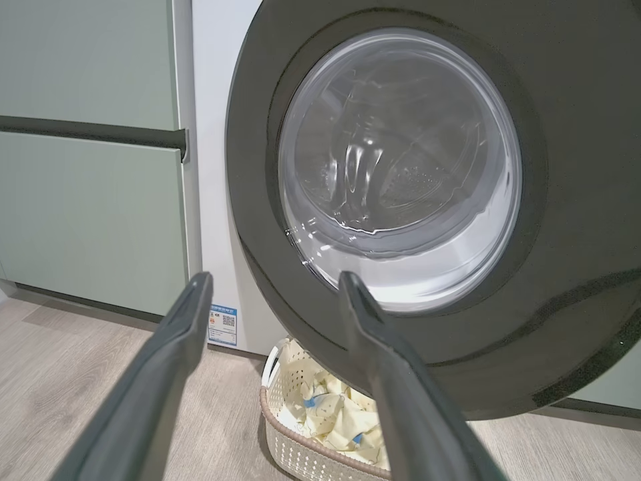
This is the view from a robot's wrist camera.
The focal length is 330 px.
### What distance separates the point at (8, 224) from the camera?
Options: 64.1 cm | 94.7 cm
64.1 cm

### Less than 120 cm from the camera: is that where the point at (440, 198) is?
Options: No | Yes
Yes

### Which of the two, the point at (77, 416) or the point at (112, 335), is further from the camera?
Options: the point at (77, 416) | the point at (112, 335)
the point at (112, 335)

